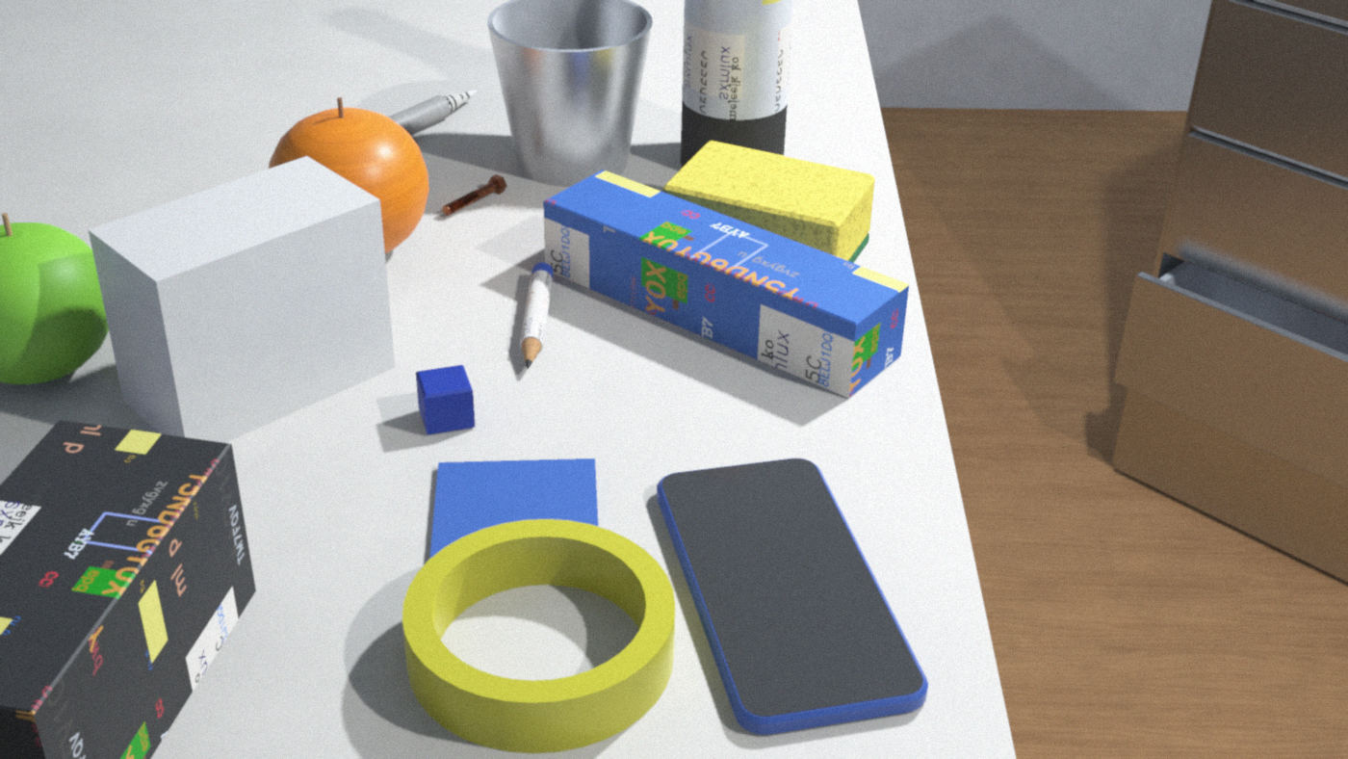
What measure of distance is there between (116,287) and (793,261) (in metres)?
0.299

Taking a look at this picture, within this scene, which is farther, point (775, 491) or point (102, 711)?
point (775, 491)

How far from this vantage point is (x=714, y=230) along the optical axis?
0.767m

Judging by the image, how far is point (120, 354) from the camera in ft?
2.256

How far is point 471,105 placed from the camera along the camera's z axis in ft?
3.216

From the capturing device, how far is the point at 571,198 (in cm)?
79.1

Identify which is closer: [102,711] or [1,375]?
[102,711]

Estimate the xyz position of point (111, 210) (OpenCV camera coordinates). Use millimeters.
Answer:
(-303, -91, 857)

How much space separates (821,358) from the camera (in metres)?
0.720

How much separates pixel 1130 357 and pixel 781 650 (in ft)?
4.409

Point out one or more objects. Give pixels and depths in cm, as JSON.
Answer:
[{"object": "pen", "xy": [536, 312], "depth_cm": 75.8}, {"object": "block", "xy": [246, 300], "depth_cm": 66.0}]

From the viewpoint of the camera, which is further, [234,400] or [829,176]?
[829,176]

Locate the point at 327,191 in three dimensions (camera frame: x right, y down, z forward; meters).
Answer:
(-0.151, -0.082, 0.693)

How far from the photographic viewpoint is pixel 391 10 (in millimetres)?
1111

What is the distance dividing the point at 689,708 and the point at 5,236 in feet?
1.211

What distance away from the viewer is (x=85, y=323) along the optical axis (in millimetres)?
695

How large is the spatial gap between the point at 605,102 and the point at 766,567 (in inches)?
13.47

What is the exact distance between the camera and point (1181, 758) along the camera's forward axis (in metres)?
1.582
